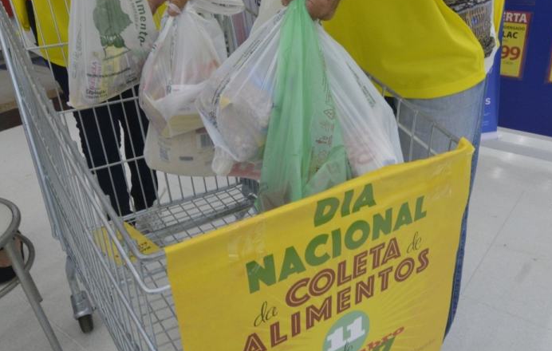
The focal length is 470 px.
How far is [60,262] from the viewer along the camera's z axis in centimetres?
207

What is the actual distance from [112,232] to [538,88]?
2.39 meters

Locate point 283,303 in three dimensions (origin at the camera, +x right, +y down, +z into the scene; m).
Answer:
(0.01, 0.17, 0.64)

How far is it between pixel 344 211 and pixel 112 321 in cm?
58

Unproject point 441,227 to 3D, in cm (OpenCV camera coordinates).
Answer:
(26, 8, 74)

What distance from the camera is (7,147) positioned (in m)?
3.15

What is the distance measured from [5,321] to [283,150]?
155 cm

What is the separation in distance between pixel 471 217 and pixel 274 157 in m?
1.65

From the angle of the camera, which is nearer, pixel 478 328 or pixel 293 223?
pixel 293 223

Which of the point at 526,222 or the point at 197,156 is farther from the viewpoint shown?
the point at 526,222

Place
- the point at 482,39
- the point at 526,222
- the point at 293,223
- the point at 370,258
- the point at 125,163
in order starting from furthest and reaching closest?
the point at 526,222 > the point at 125,163 > the point at 482,39 > the point at 370,258 > the point at 293,223

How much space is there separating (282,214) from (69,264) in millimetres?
1266

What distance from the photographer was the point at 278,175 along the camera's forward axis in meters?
0.74

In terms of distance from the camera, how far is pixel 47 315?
181 centimetres

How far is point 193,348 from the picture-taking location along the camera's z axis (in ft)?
1.94

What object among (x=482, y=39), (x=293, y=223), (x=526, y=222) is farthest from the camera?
(x=526, y=222)

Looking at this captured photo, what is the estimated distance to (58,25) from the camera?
56.6 inches

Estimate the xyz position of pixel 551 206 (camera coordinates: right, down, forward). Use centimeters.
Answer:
(129, 14, 213)

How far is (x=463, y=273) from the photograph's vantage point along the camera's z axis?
181 centimetres

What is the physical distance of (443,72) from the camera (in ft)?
2.97

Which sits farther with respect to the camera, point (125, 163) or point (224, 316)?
point (125, 163)

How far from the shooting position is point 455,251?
80cm

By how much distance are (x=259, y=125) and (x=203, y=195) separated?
76 cm
